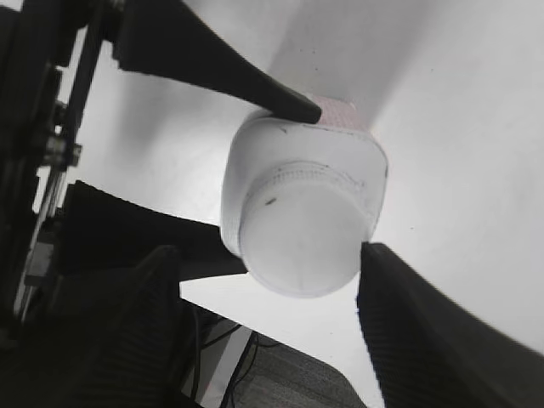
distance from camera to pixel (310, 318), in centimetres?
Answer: 28.5 cm.
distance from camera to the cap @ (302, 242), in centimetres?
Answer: 11.9 cm.
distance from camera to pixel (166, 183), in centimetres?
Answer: 25.8 cm.
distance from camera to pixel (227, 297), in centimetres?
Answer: 28.5 cm.
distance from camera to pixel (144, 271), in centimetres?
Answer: 9.9 cm.
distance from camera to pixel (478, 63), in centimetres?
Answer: 21.3 cm.
